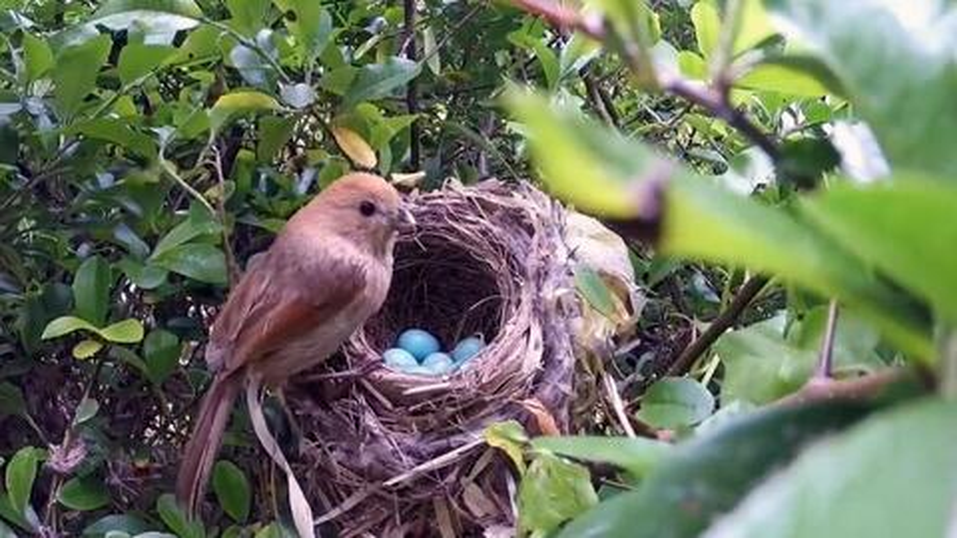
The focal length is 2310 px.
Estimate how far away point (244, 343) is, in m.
0.751
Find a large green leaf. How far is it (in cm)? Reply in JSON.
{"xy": [704, 216], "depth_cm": 33.5}
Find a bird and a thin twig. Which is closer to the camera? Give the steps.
Bird: pixel (296, 305), depth ≈ 79.6 cm
Thin twig: pixel (222, 218), depth ≈ 69.6 cm
Depths: 69.6 < 79.6
Closer to the camera: thin twig
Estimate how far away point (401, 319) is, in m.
0.911
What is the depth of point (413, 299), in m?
0.912
